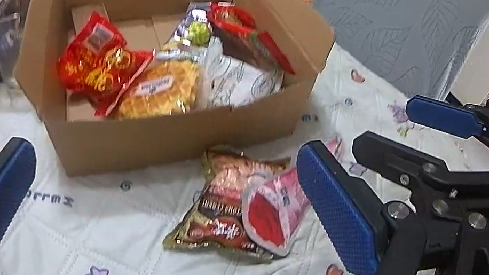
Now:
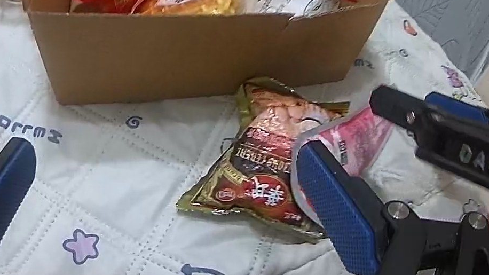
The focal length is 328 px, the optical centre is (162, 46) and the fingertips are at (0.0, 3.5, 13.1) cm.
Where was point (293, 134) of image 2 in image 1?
[243, 187]
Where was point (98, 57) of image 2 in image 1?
[95, 145]
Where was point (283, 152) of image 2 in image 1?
[236, 201]
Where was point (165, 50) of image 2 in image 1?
[143, 137]
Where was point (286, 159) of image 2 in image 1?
[238, 205]
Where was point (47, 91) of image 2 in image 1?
[58, 166]
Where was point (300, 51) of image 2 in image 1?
[247, 124]
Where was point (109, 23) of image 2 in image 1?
[101, 126]
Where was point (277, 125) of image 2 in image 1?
[230, 182]
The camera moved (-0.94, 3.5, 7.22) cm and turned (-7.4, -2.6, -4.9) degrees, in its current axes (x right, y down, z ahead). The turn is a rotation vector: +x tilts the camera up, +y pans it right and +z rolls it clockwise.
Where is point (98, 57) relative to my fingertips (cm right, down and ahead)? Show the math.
In image 1: (95, 145)
Lens distortion: too large to triangulate
Depth by eye ~ 18.6 cm
Right of the camera = (x - centre x) * depth / focal length = (98 - 162) * 18.6 / 328 = -3.6 cm
Down from the camera = (y - centre y) * depth / focal length = (57 - 46) * 18.6 / 328 = 0.6 cm
Offset = (right, down, depth) - fingertips = (-3.6, 0.6, 18.6) - (0.0, 3.5, 13.1) = (-3.6, -2.9, 5.5) cm
Is that point where the fingertips would close? no
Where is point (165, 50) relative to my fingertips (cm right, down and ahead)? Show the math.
In image 1: (143, 137)
Lens distortion: too large to triangulate
Depth by eye ~ 18.4 cm
Right of the camera = (x - centre x) * depth / focal length = (165 - 162) * 18.4 / 328 = 0.2 cm
Down from the camera = (y - centre y) * depth / focal length = (50 - 46) * 18.4 / 328 = 0.2 cm
Offset = (right, down, depth) - fingertips = (0.2, 0.2, 18.4) - (0.0, 3.5, 13.1) = (0.2, -3.3, 5.3) cm
Is that point where the fingertips would close? no
